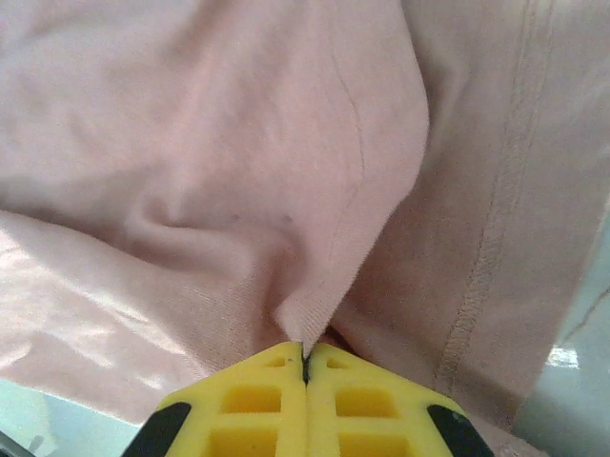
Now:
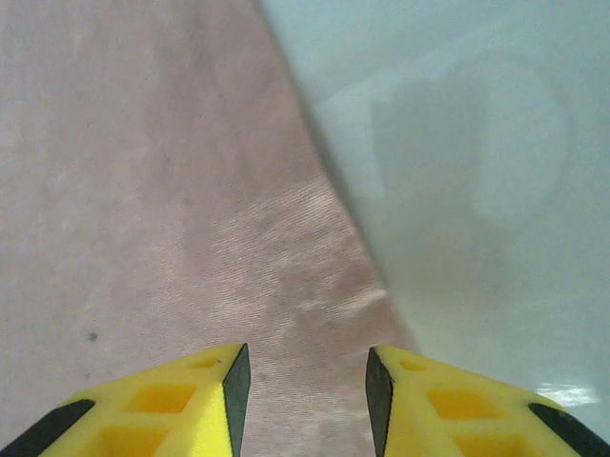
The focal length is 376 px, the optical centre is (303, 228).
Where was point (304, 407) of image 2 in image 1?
out of view
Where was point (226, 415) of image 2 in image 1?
on the gripper
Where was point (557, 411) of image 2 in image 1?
on the gripper
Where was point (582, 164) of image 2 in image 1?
out of view
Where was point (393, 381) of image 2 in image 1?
on the gripper
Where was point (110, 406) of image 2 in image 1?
on the gripper
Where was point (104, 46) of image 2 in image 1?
out of view
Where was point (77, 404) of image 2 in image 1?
on the gripper
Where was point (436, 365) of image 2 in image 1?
on the gripper
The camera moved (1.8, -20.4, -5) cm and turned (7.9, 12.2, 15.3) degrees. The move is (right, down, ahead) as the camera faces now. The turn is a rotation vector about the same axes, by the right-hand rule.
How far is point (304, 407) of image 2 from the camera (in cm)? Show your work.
Same point in image 1: out of view, so can't triangulate
Depth by eye ≈ 12.5 cm
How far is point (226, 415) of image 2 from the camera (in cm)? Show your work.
Same point in image 1: it moves with the camera, so can't triangulate
Depth by eye ≈ 7.3 cm
